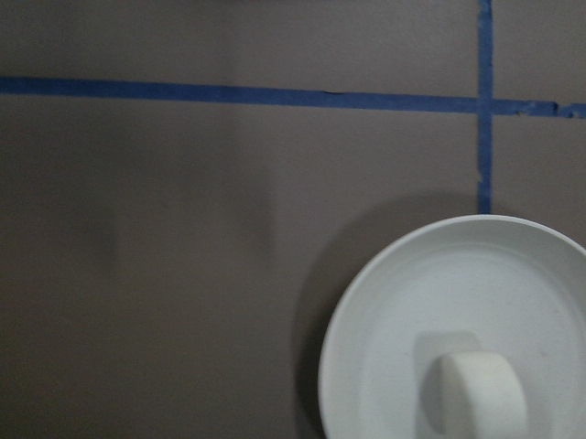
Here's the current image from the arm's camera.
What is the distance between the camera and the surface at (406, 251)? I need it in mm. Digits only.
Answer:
250
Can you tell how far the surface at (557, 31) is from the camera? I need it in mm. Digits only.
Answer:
271
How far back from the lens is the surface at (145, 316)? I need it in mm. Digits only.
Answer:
256
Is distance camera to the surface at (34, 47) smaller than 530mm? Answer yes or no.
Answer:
yes
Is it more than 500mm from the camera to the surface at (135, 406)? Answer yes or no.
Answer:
no
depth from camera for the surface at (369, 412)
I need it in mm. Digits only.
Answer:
263
